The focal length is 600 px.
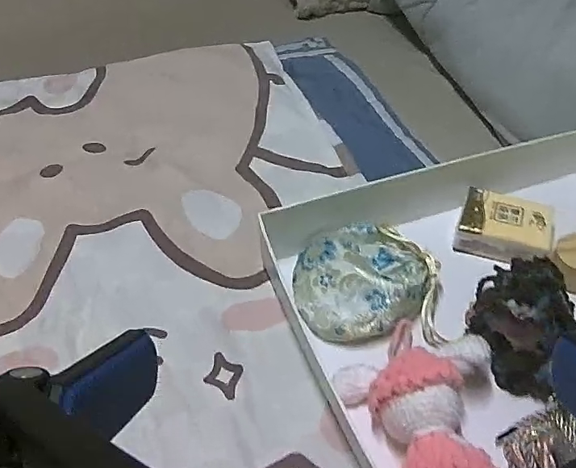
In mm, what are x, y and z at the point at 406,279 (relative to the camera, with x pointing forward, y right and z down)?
(397, 79, 31)

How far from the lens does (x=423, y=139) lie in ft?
1.92

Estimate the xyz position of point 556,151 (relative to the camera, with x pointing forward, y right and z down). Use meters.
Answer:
(0.486, 0.234, -0.071)

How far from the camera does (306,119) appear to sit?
555mm

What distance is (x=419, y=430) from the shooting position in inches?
12.11

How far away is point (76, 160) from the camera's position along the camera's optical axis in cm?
53.7

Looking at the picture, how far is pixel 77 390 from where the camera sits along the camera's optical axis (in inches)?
4.18

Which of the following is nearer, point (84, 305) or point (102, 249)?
point (84, 305)

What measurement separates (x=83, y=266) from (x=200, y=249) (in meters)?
0.09

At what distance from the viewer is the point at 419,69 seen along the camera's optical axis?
2.262 ft

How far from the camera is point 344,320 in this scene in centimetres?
38.6

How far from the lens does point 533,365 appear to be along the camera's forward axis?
0.35m

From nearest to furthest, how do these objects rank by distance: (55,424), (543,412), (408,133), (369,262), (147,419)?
(55,424), (543,412), (147,419), (369,262), (408,133)

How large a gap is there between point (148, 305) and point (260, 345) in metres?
0.09

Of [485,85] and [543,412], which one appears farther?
[485,85]

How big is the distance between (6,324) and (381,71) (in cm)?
49.6

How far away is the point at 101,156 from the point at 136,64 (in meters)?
0.14

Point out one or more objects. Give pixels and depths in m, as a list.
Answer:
- gold packet (506,223): 0.430 m
- pink knitted doll (429,423): 0.307 m
- blue cloth (348,112): 0.580 m
- floral pouch (361,282): 0.390 m
